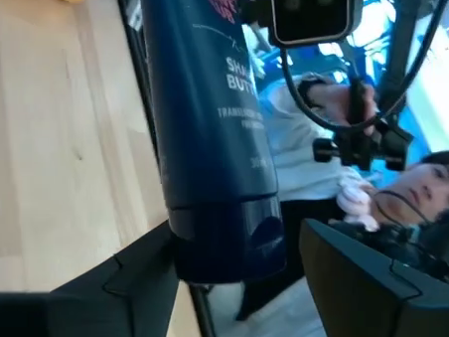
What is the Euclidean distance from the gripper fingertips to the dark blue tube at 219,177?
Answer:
3.8 centimeters.
